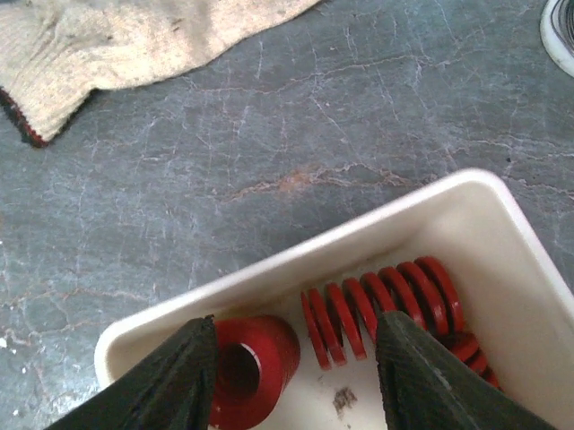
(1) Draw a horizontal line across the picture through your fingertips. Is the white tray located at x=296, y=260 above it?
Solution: Yes.
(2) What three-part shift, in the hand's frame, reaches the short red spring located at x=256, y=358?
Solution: It needs 0.3 in to the left, 0.2 in down and 0.2 in back.
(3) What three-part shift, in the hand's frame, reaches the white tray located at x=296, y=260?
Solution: It needs 0.1 in to the right, 0.9 in up and 0.1 in forward.
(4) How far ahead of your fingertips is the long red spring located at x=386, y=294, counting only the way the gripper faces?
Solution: The long red spring located at x=386, y=294: 1.1 in.
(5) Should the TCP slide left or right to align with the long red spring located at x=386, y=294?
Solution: Right, that's it.
